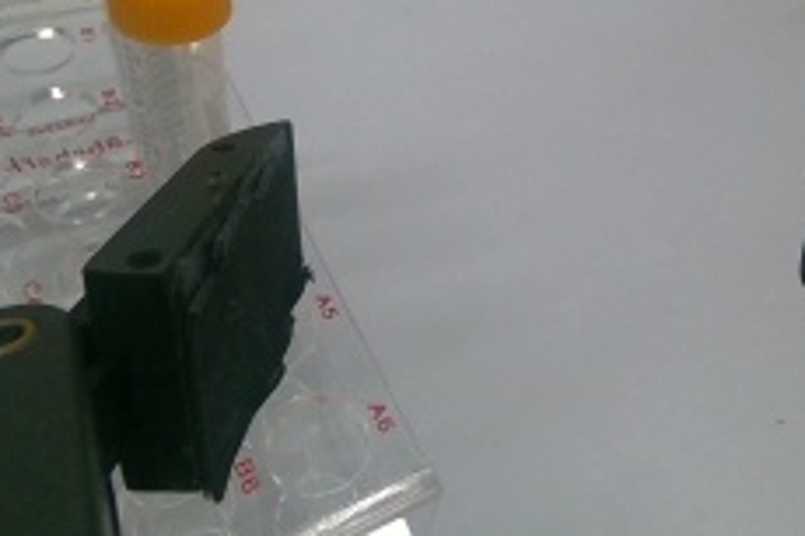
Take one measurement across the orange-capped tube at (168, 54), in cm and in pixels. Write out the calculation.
Real span ≈ 2.0 cm
Edges: (121, 64), (221, 44)
Span in pixels = sqrt((221 - 121)^2 + (64 - 44)^2) = 102 px
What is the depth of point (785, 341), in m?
0.243
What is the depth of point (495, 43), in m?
0.324
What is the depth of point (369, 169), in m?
0.266
